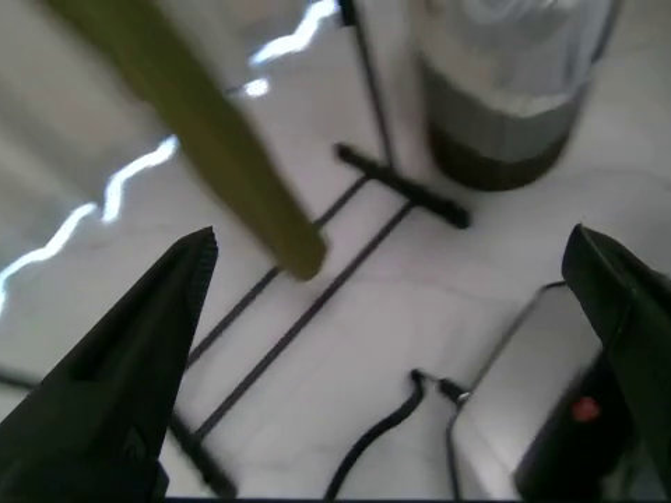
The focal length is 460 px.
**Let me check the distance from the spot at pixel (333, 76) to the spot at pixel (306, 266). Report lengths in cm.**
87.6 cm

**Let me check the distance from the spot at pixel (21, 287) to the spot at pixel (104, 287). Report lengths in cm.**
27.0 cm

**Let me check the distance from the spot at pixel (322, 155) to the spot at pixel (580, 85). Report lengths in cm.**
64.2 cm

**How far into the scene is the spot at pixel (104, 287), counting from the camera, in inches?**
46.1 in

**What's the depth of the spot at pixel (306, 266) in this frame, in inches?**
24.4 in

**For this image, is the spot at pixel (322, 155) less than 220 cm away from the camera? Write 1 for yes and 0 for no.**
1

